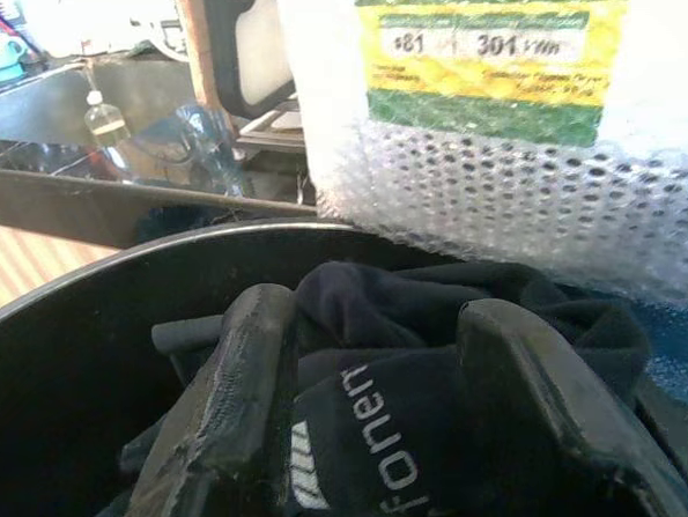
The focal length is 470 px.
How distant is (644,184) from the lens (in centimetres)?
15.7

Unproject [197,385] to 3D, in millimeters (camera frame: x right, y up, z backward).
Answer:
(-20, -17, -63)

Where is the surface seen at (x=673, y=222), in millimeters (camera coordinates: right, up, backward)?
(113, 12, -162)

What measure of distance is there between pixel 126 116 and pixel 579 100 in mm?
899

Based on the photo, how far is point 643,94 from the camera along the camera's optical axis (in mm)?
139

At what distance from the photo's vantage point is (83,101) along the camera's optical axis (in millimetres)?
856

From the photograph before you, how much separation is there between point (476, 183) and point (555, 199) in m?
0.03

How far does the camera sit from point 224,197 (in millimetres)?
414

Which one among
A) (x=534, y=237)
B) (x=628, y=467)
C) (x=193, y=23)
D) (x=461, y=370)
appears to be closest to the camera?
(x=628, y=467)

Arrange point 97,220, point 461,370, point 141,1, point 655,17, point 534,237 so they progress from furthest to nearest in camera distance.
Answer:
point 141,1
point 97,220
point 534,237
point 655,17
point 461,370

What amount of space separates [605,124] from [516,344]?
0.11 meters

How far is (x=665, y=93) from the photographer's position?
0.447 ft

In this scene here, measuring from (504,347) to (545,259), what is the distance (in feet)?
0.45

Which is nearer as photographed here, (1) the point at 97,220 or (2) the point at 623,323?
(2) the point at 623,323

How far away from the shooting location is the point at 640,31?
0.13 meters

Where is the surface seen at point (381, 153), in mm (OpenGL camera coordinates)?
(16, 45, -205)

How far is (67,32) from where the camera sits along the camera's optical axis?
2.828 ft

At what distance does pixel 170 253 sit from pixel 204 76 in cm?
17.5

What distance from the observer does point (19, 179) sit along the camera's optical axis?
1.752 feet

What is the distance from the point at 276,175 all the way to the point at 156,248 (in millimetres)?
216

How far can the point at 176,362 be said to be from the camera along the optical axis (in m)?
0.26

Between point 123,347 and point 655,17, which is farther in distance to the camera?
point 123,347
